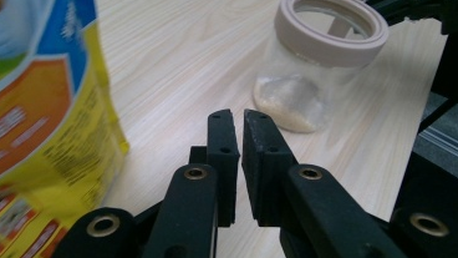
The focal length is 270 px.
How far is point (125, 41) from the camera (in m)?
0.30
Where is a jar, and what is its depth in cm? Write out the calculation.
Pixel: (313, 65)
Edge pixels: (275, 29), (344, 82)
Size in the image = √((344 - 275)² + (82 - 29)²) = 87 px
True size ≈ 6.7 cm
Distance from the camera = focal length · true size / size in the image = 270 · 6.7 / 87 = 20.8 cm
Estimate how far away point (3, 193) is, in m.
0.10
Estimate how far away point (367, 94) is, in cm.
29.1
